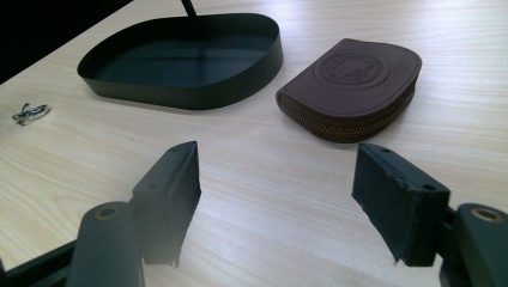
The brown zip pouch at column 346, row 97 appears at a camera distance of nineteen centimetres.
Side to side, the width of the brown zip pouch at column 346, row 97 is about eleven centimetres.
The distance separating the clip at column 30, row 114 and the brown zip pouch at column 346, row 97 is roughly forty centimetres.
